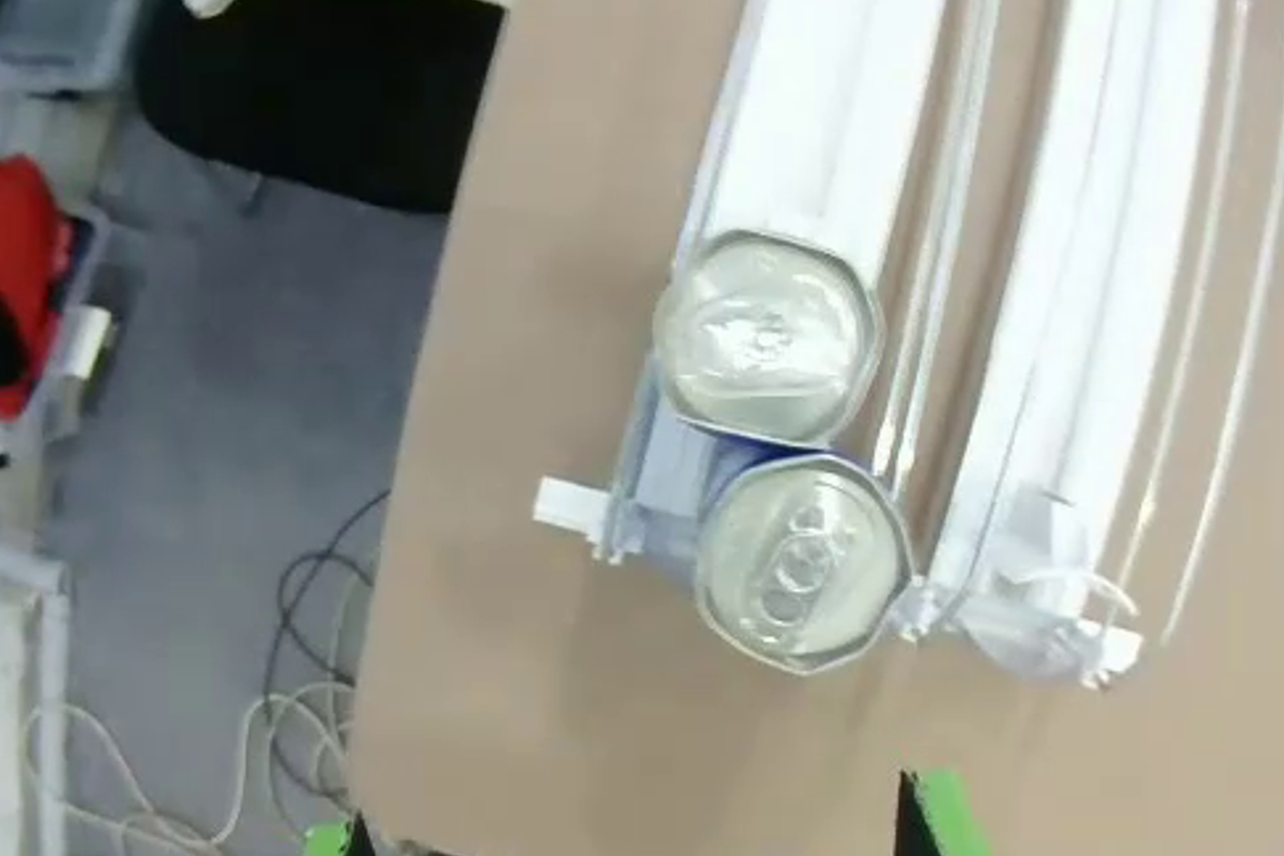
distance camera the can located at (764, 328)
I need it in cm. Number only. 21.0
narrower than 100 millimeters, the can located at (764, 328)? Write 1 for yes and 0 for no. 1
